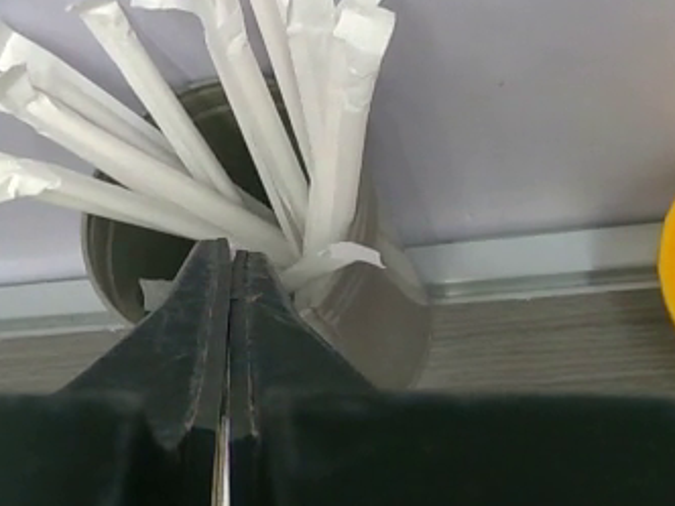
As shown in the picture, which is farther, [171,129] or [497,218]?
[497,218]

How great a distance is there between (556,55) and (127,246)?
169 mm

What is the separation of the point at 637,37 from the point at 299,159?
0.120 metres

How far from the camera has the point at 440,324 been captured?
39.6 centimetres

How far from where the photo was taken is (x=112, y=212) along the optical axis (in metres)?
0.271

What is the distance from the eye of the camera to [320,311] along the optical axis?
10.26 inches

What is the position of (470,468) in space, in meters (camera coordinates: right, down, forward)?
(0.005, 0.009, 0.034)

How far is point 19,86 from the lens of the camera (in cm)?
24.7

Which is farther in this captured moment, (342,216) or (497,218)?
(497,218)

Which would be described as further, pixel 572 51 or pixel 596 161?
pixel 596 161

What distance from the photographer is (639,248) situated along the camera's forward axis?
1.315 feet

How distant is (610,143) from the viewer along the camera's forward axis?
0.339m

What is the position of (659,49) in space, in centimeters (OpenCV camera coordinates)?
(10.9, -7.0, 27.9)

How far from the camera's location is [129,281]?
288 mm

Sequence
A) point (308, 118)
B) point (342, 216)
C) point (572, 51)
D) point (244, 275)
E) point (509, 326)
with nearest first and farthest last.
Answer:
point (244, 275) → point (308, 118) → point (342, 216) → point (572, 51) → point (509, 326)

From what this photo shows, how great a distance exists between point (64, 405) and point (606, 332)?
36.8cm

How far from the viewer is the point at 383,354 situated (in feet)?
1.120

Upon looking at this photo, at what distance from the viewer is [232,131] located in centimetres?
29.2

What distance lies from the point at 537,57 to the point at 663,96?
58mm

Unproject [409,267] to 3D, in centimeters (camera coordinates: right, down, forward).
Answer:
(3.1, 0.6, 36.6)

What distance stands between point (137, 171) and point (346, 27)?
0.108m

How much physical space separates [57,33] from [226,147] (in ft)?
0.243

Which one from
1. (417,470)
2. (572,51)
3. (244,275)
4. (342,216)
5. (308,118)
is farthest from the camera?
(572,51)
